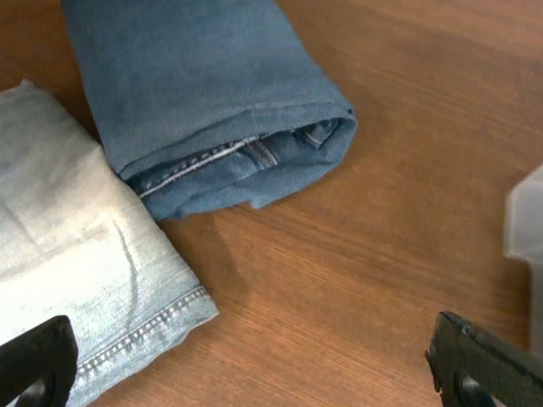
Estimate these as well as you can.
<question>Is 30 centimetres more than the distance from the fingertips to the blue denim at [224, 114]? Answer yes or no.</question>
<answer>Yes</answer>
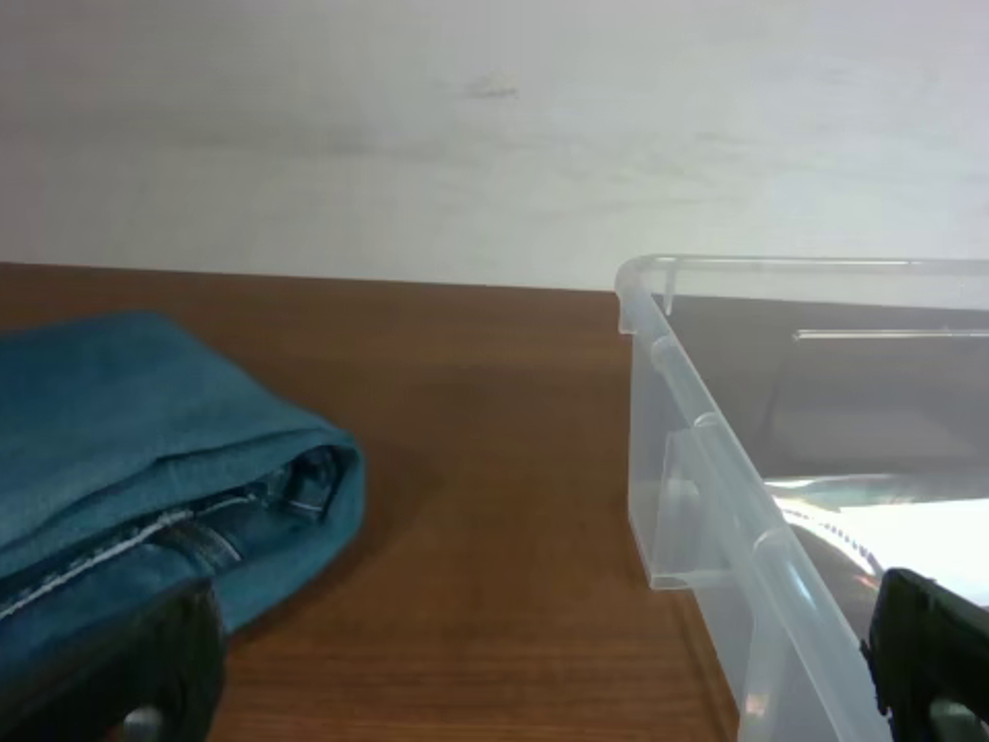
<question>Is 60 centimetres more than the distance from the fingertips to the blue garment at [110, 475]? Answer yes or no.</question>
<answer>Yes</answer>
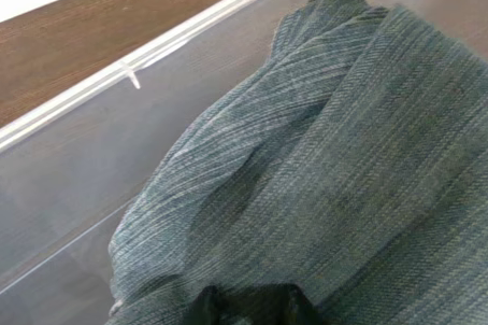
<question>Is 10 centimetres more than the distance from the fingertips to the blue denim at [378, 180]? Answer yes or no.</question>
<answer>Yes</answer>
